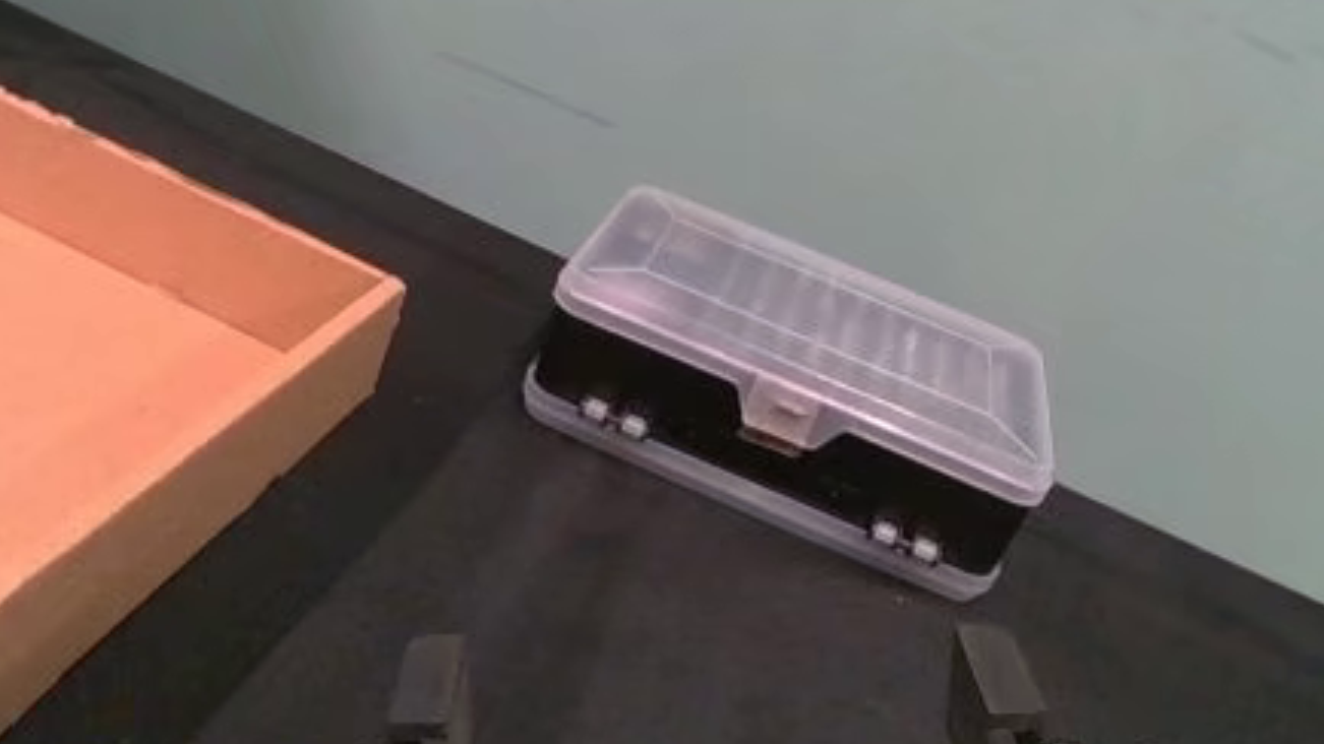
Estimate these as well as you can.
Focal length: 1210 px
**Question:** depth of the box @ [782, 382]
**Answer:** ~0.346 meters

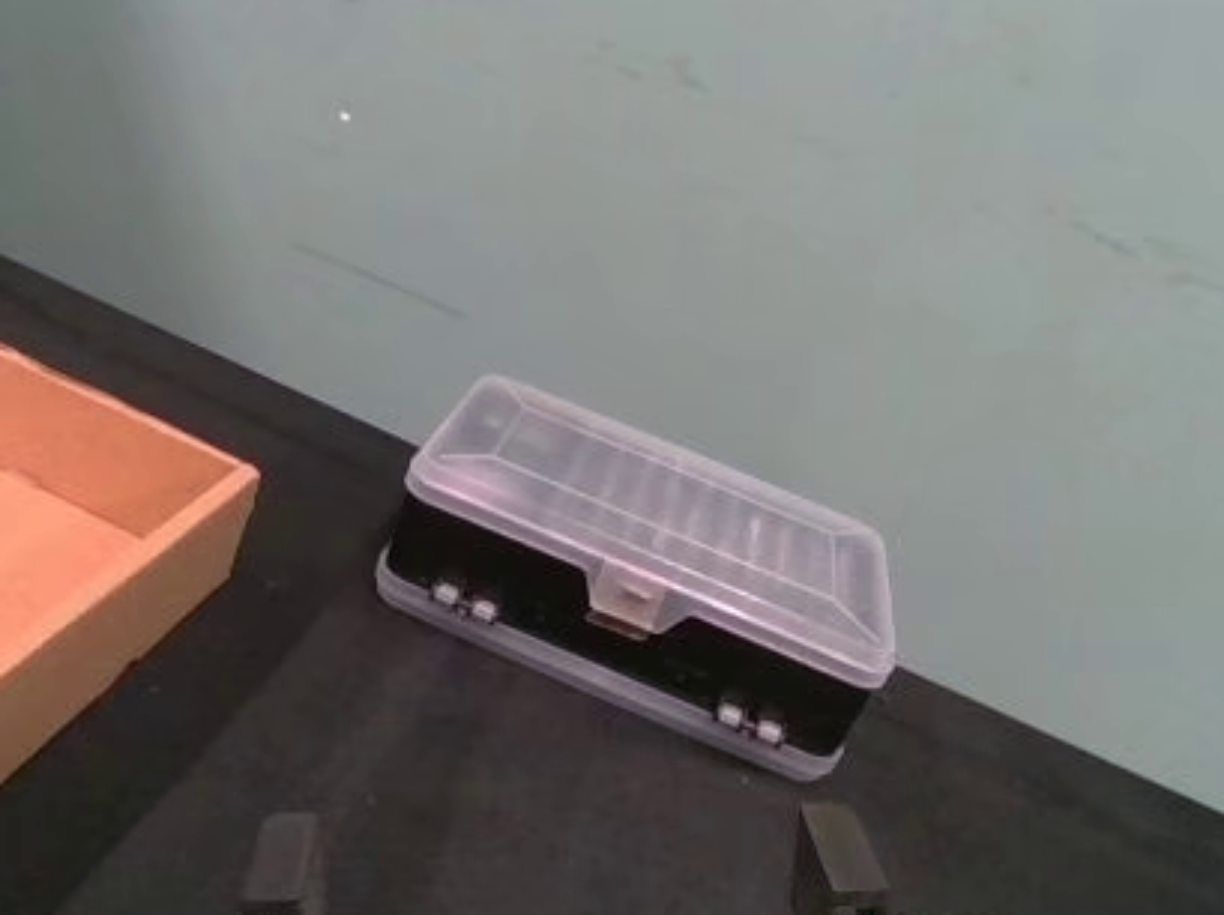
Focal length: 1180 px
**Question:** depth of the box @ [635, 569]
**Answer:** ~0.346 meters

